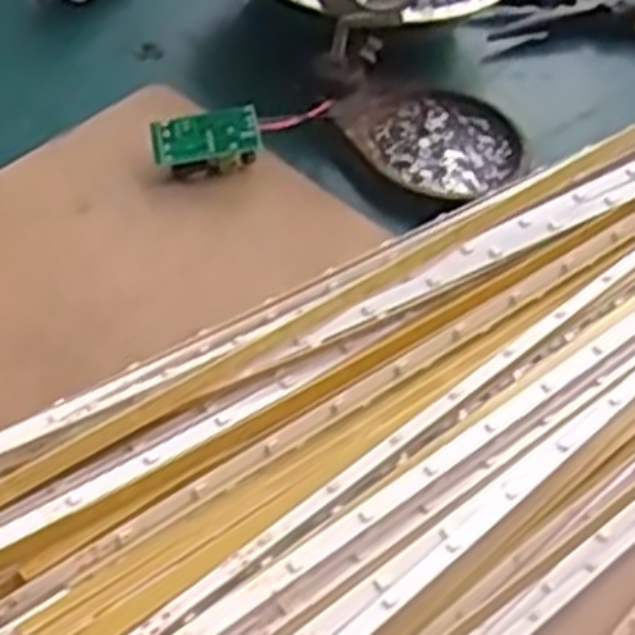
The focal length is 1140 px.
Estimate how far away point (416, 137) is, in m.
0.438
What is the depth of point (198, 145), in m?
0.411
